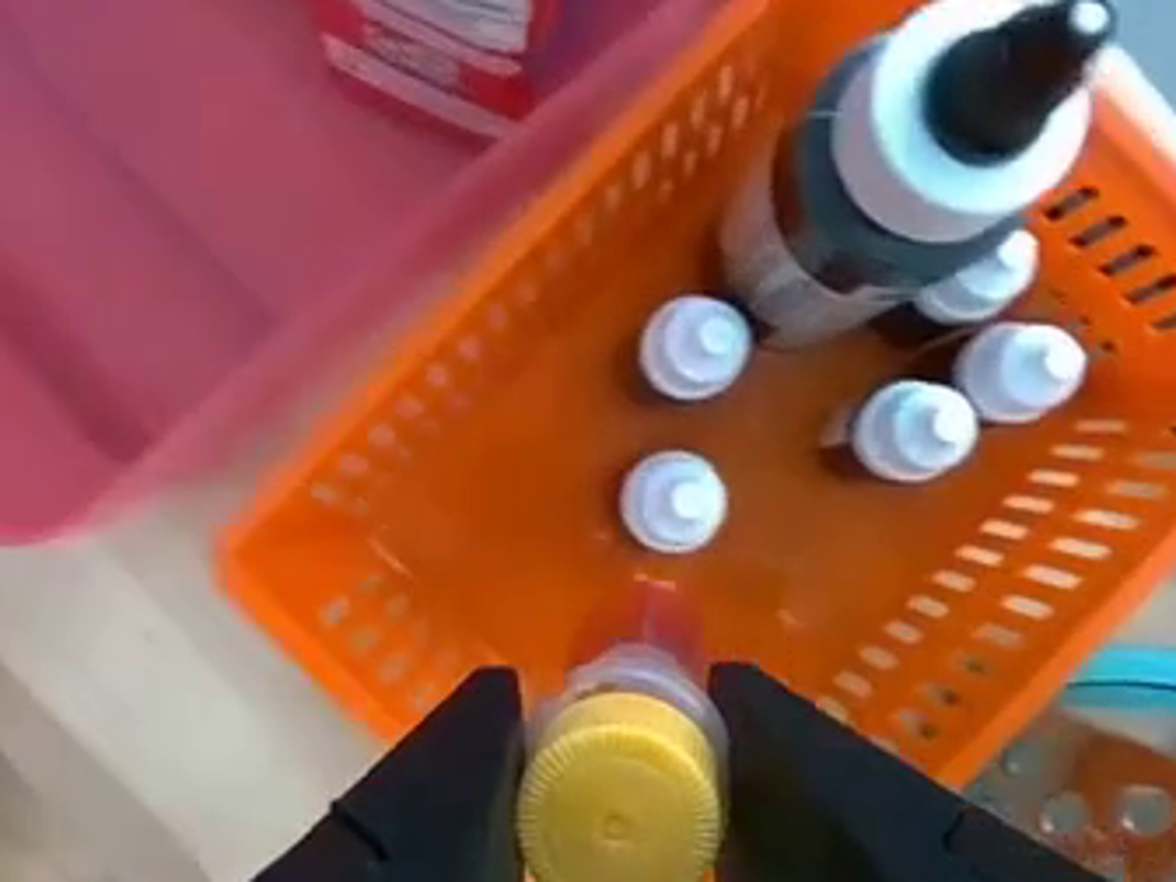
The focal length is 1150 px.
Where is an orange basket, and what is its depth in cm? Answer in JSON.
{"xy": [432, 551], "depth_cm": 23.3}
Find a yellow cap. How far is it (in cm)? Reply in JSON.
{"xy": [617, 789], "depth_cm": 8.6}
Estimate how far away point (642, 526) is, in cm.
19.8
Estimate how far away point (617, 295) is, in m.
0.23
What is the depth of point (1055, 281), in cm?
21.1
